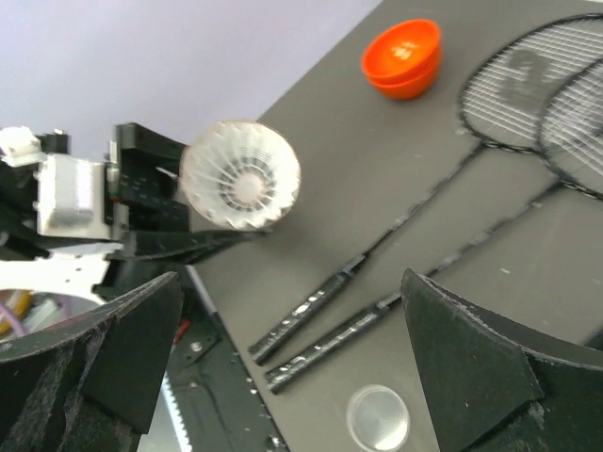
which nearer point (47, 275) vs point (541, 303): point (541, 303)
distance from camera to point (347, 399): 16 inches
depth to point (173, 241): 12 inches
how much farther point (165, 124) is than point (255, 427): 11 inches
point (314, 45) z-depth: 31 inches
